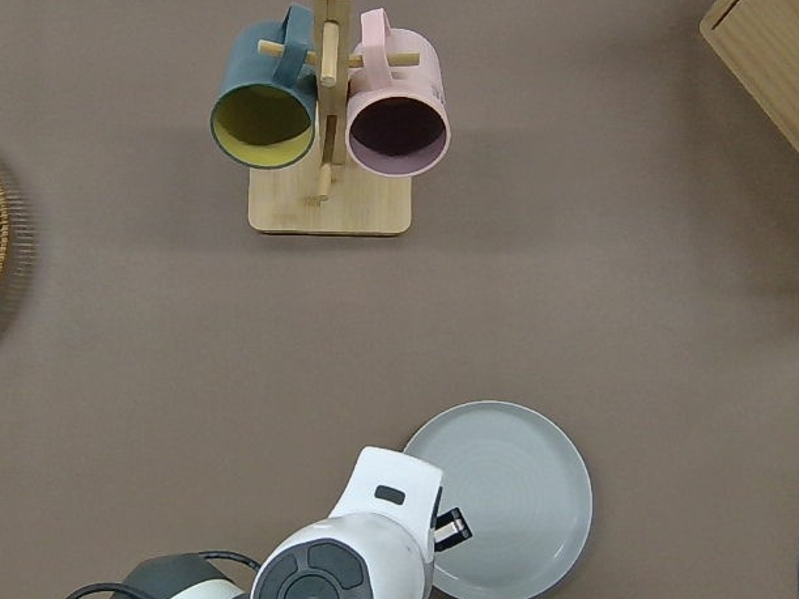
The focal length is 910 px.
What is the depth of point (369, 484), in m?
0.662
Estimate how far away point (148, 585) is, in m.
0.573
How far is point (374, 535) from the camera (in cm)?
56.0
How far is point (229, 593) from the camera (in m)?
0.590
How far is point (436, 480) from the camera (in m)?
0.659
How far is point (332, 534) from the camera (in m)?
0.534
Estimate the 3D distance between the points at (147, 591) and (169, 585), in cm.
1.4
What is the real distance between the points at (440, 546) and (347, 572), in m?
0.243
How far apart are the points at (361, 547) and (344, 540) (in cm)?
1.1
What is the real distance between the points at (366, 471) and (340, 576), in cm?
15.8
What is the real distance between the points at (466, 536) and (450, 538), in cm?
1.7
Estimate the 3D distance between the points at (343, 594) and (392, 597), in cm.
3.9
